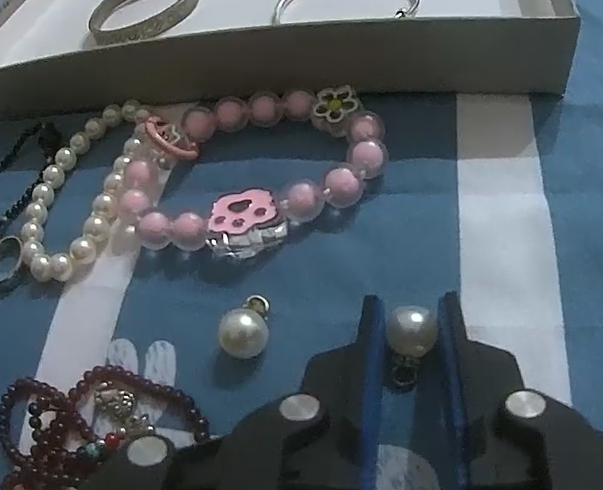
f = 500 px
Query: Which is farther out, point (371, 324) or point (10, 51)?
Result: point (10, 51)
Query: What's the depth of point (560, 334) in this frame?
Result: 11.8 centimeters
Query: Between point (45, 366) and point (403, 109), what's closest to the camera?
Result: point (45, 366)
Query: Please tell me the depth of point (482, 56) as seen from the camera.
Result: 15.6 centimeters
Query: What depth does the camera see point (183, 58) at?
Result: 17.8 centimeters
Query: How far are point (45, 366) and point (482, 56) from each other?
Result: 18.2 centimeters
